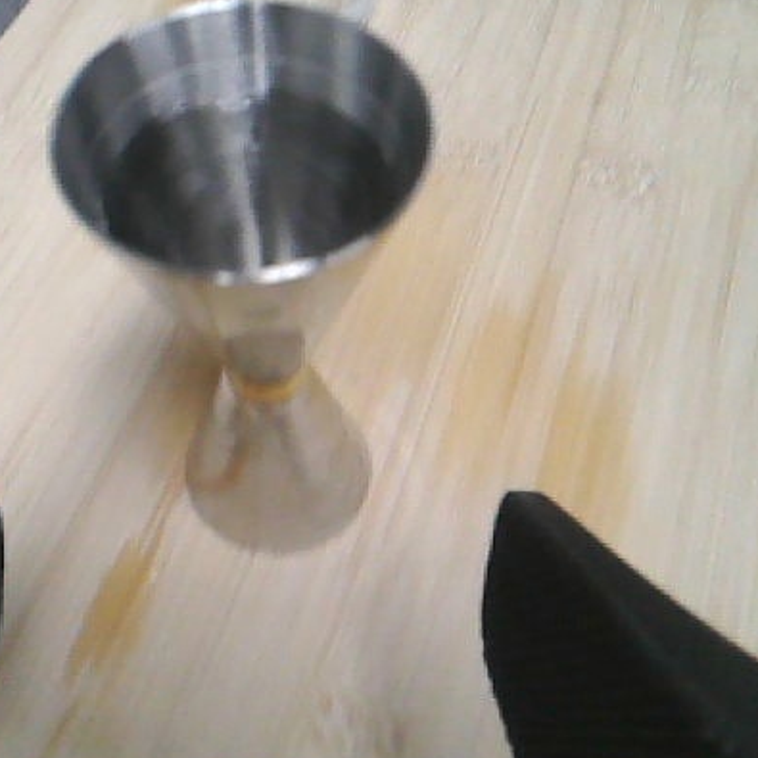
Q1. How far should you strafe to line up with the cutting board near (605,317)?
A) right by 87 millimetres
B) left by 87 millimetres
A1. A) right by 87 millimetres

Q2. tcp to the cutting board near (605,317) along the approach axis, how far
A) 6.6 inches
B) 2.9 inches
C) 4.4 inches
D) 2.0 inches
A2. C) 4.4 inches

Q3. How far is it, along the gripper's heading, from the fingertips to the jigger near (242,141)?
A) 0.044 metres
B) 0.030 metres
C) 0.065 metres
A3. A) 0.044 metres

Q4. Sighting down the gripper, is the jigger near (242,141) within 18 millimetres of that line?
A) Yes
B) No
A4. B) No

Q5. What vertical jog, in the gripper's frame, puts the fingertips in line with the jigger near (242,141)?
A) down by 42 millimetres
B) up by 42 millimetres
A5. B) up by 42 millimetres

